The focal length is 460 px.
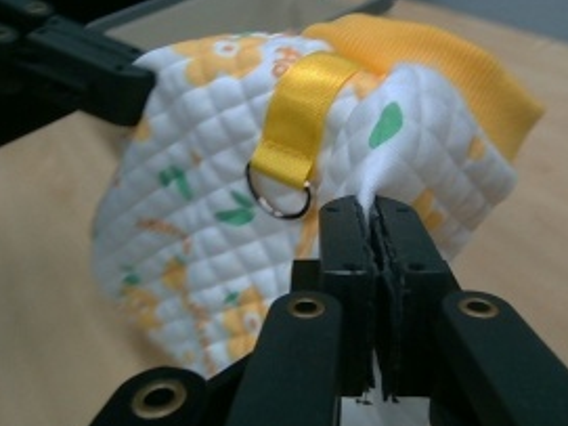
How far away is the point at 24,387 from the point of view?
284 mm

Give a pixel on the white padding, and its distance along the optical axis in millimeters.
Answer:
[374,192], 111 millimeters

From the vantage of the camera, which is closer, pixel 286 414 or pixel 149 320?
pixel 286 414

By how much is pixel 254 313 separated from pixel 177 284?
0.04m

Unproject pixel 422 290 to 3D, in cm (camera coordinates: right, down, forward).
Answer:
(2.3, 1.3, 7.3)

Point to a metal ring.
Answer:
(279,192)

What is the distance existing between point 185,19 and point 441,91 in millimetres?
424

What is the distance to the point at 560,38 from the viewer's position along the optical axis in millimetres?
1257

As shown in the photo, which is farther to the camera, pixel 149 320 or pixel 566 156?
pixel 566 156

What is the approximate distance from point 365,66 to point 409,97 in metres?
0.04

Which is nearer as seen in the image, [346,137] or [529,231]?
[346,137]

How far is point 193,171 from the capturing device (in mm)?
167

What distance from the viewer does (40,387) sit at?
282 mm

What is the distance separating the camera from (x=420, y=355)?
76mm

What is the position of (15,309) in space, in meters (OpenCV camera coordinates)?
(-0.183, 0.066, 0.330)

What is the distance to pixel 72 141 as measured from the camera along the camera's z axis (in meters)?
0.47

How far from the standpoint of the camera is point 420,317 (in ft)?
0.24

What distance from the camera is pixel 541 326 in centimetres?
24.4
